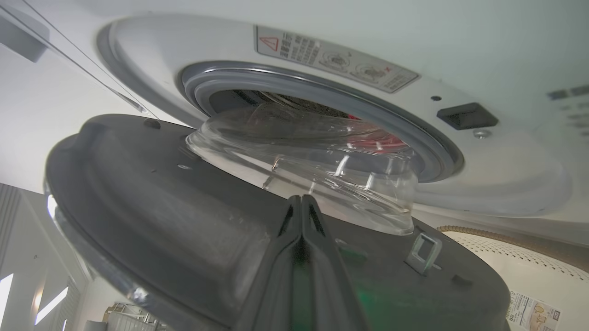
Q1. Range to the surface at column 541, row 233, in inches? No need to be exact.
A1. About 12in from the camera.

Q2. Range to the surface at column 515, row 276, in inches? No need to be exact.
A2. About 17in from the camera.

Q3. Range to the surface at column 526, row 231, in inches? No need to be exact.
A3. About 14in from the camera.

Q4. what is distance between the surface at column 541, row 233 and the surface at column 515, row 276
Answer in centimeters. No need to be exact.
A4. That's roughly 19cm.

